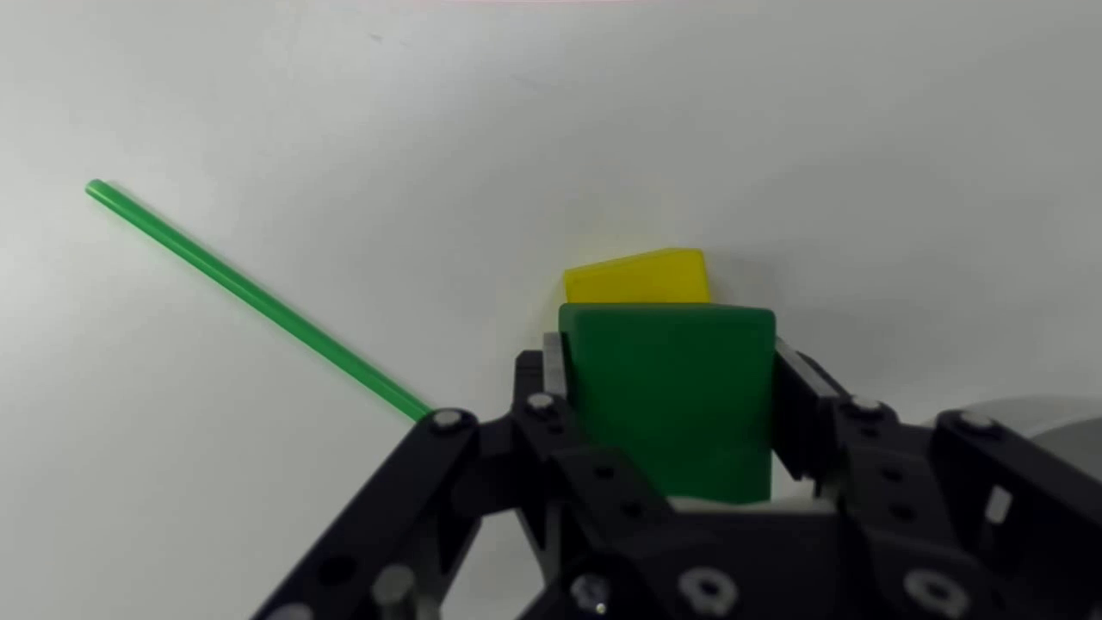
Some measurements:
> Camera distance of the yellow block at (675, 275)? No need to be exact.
207 mm
